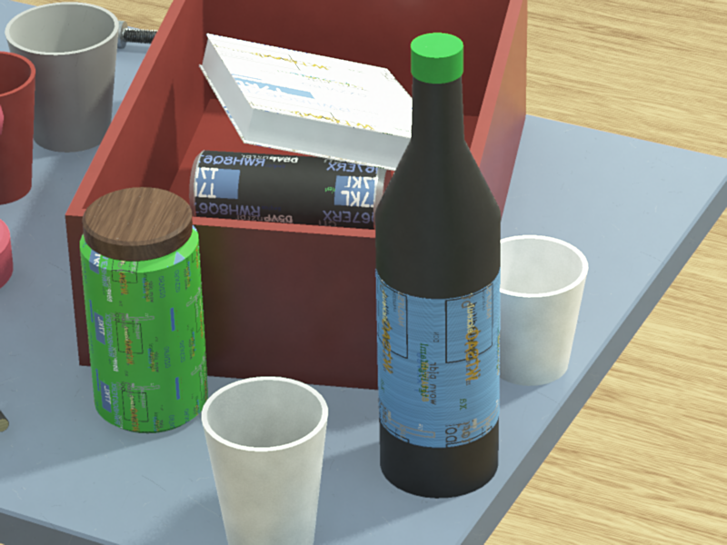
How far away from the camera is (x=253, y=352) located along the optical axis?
1746mm

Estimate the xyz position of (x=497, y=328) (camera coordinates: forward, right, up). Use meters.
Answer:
(1.606, 0.082, -0.034)

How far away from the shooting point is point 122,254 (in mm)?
1632

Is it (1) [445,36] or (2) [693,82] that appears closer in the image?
(1) [445,36]

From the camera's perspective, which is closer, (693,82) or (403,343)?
(403,343)

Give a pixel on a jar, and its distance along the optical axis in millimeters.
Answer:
[144, 310], 1650 millimeters

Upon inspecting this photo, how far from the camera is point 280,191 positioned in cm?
178.4

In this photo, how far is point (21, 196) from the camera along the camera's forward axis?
196.1 centimetres

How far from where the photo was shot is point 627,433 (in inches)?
116.43

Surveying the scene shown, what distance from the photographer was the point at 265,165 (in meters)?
1.79

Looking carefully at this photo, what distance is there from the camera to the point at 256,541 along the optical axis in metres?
1.58

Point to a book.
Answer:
(310, 103)

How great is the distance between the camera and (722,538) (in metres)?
2.80

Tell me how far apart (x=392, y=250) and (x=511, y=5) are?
1.448 feet

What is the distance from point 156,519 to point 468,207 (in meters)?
0.28

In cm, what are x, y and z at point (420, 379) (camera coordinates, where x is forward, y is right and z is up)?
(159.8, 3.5, -6.5)

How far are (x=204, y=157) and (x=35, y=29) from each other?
28.8 cm

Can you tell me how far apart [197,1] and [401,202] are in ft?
1.68

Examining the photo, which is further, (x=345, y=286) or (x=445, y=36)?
(x=345, y=286)
